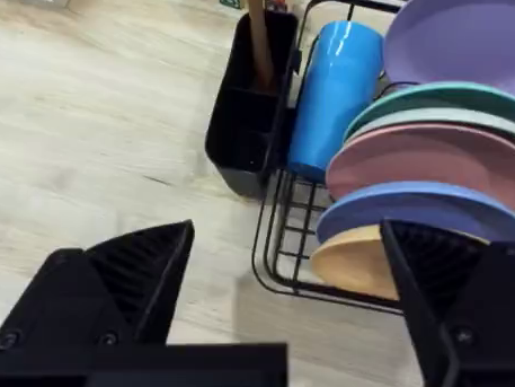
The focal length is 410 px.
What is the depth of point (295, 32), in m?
0.369
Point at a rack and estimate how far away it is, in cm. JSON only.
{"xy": [296, 200], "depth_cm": 45.5}
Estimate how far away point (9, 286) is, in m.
0.426
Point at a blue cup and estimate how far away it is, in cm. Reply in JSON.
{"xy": [345, 70], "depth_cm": 39.8}
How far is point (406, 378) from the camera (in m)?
0.411
